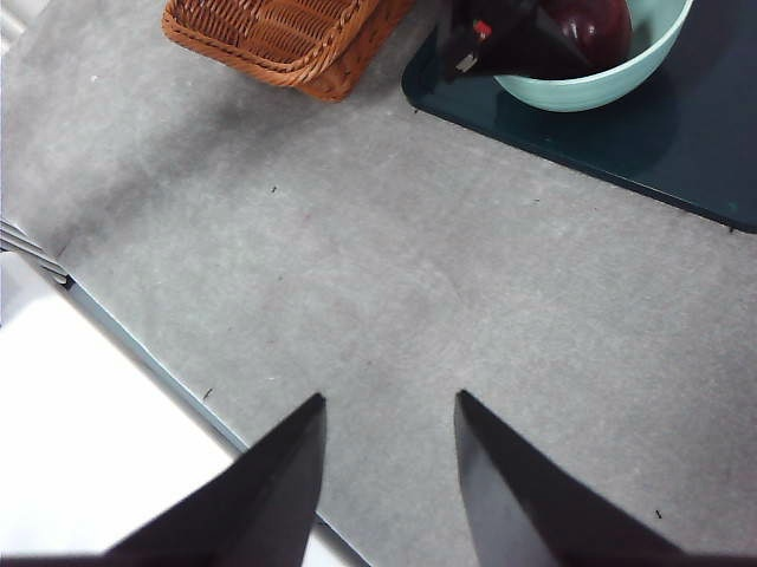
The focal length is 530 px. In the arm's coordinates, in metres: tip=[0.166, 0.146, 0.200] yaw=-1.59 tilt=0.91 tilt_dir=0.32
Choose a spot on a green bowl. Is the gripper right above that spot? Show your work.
Green bowl: pixel (658, 20)
Going straight down, the gripper lands at: (525, 488)
Error right in the picture ≈ 0.109 m
Error up in the picture ≈ 0.248 m
Picture right, in the arm's axes = (cos(yaw), sin(yaw)) = (cos(-1.59), sin(-1.59)) = (-0.019, -1.000)
Picture up, in the arm's axes = (-sin(yaw), cos(yaw)) = (1.000, -0.019)
Move = error right × picture right + error up × picture up = 0.109 × (-0.019, -1.000) + 0.248 × (1.000, -0.019) = (0.246, -0.114) m
Target = tip + move = (0.166, 0.146) + (0.246, -0.114) = (0.412, 0.032) m
Length of the move = √(0.246² + (-0.114)²) = 0.271 m
Lined up (within 0.02 m)? 0.271 ≥ 0.02, so no
